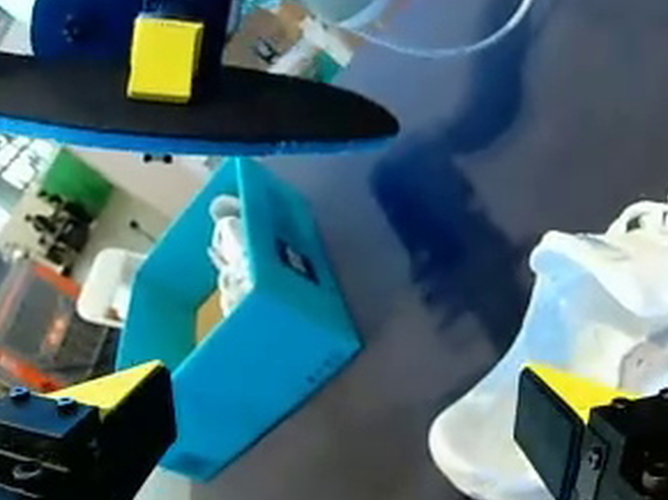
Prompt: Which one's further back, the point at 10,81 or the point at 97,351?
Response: The point at 97,351 sits farther back.

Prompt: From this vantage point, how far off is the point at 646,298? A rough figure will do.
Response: The depth is 6 in.

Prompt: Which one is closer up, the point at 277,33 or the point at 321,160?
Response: The point at 321,160, by the look of it.

